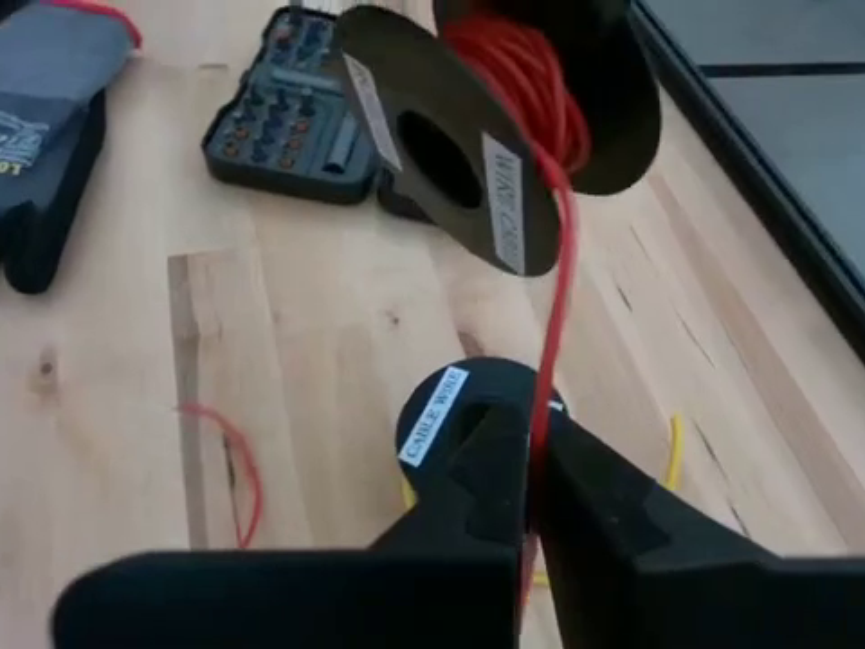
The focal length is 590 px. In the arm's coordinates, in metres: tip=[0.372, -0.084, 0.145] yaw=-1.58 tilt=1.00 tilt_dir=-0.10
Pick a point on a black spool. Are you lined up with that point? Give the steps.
Black spool: at (438, 152)
Going straight down, the gripper lands at: (447, 599)
Gap right in the picture ≈ -0.021 m
Gap up in the picture ≈ 0.063 m
Picture right, in the arm's axes = (cos(yaw), sin(yaw)) = (cos(-1.58), sin(-1.58)) = (-0.009, -1.000)
Picture up, in the arm's axes = (-sin(yaw), cos(yaw)) = (1.000, -0.009)
Move = gap right × picture right + gap up × picture up = -0.021 × (-0.009, -1.000) + 0.063 × (1.000, -0.009) = (0.063, 0.020) m
Goal = tip + move = (0.372, -0.084) + (0.063, 0.020) = (0.435, -0.064) m
Distance to move = √(0.063² + 0.020²) = 0.066 m
Lined up (within 0.02 m)? 0.066 ≥ 0.02, so no
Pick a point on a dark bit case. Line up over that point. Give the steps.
Dark bit case: at (294, 98)
Going straight down, the gripper lands at: (447, 599)
Gap right in the picture ≈ -0.102 m
Gap up in the picture ≈ 0.264 m
Picture right, in the arm's axes = (cos(yaw), sin(yaw)) = (cos(-1.58), sin(-1.58)) = (-0.009, -1.000)
Picture up, in the arm's axes = (-sin(yaw), cos(yaw)) = (1.000, -0.009)
Move = gap right × picture right + gap up × picture up = -0.102 × (-0.009, -1.000) + 0.264 × (1.000, -0.009) = (0.265, 0.100) m
Goal = tip + move = (0.372, -0.084) + (0.265, 0.100) = (0.637, 0.016) m
Distance to move = √(0.265² + 0.100²) = 0.283 m
Already lined up (within 0.02 m)? 0.283 ≥ 0.02, so no
